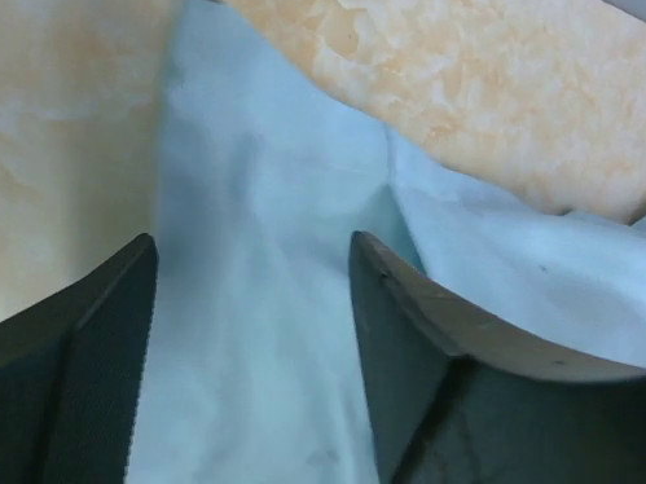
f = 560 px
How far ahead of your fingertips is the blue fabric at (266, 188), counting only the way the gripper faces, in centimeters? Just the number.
8.3
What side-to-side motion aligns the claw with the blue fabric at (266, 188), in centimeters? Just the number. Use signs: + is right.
+0.6
